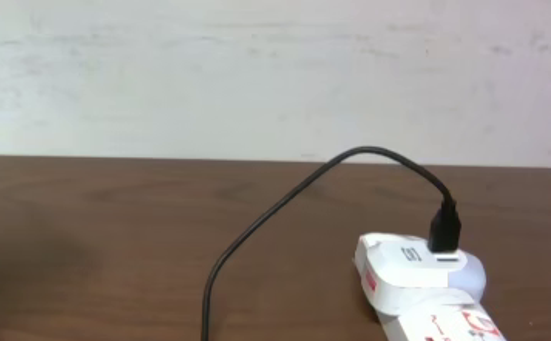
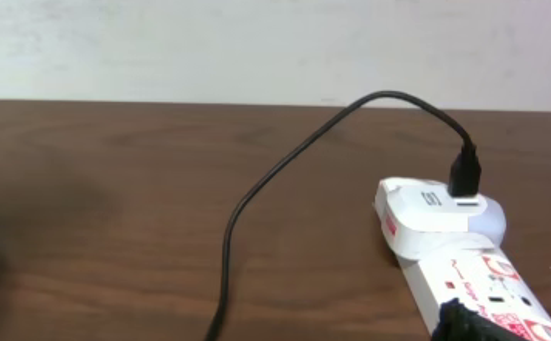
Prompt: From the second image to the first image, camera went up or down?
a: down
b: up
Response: b

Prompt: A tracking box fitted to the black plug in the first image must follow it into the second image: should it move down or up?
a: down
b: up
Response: b

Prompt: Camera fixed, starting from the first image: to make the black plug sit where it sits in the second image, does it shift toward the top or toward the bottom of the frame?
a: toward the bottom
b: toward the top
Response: b

